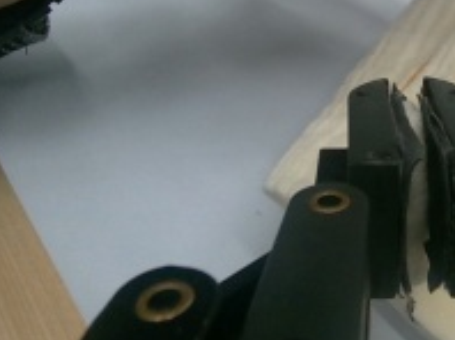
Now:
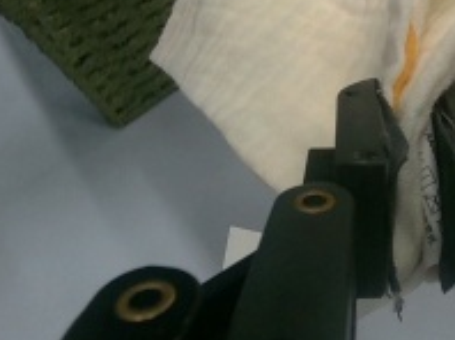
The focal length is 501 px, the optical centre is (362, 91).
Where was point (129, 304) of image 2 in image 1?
on the gripper
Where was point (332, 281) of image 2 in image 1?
on the gripper
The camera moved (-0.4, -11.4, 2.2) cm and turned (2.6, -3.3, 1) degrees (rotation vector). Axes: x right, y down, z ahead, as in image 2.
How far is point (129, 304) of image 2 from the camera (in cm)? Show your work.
Match in image 1: it moves with the camera, so can't triangulate
Estimated depth ≈ 5.5 cm
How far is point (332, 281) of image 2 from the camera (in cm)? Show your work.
Match in image 1: it moves with the camera, so can't triangulate
Estimated depth ≈ 5.5 cm
